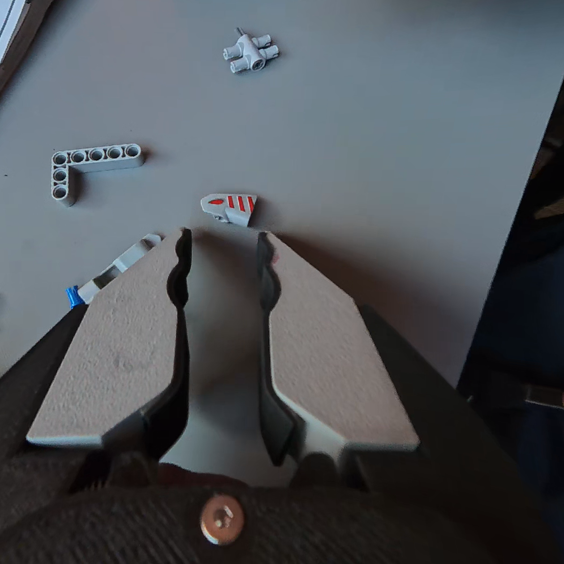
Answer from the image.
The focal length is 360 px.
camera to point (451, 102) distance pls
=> Approximately 18.2 centimetres.
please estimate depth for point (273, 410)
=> 7.3 centimetres.
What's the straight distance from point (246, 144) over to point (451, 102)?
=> I get 9.9 centimetres.
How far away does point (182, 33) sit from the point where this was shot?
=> The depth is 17.2 centimetres.
